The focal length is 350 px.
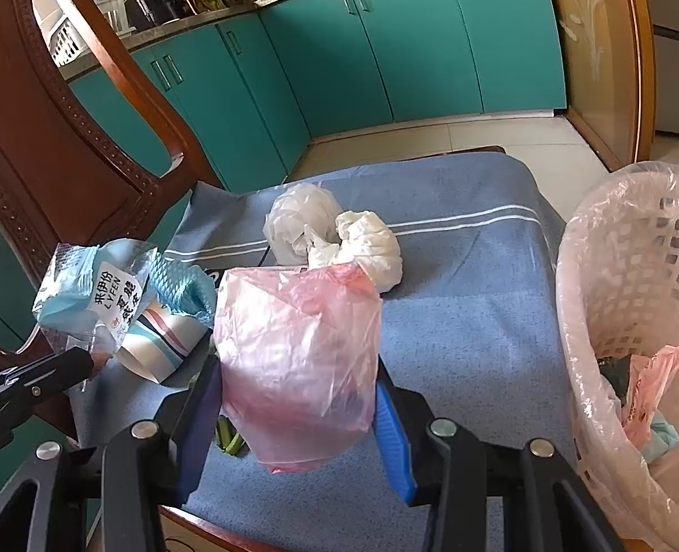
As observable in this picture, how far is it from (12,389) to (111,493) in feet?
0.374

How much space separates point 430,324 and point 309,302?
0.142 metres

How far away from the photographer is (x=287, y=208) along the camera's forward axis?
10.43 inches

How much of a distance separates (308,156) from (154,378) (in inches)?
57.09

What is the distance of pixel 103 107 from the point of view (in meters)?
0.577

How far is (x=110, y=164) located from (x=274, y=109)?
3.689ft

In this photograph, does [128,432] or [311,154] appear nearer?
[128,432]

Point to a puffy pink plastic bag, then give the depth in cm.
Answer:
[295,360], 10.2 cm

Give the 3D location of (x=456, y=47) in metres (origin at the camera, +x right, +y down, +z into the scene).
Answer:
(0.513, -0.928, 1.142)

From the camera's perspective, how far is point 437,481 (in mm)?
66

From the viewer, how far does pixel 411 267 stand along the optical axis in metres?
0.271

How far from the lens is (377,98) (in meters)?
1.402

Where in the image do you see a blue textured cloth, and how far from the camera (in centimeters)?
(183, 287), 22.9 centimeters

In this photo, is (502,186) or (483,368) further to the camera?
(502,186)

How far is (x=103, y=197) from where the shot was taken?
12.09 inches

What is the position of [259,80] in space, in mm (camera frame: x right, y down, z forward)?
(-296, -780, 1191)

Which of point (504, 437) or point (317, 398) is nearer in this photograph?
point (317, 398)

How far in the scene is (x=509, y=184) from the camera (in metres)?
0.298

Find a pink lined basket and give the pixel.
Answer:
[661, 337]

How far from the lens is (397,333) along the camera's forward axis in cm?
23.1
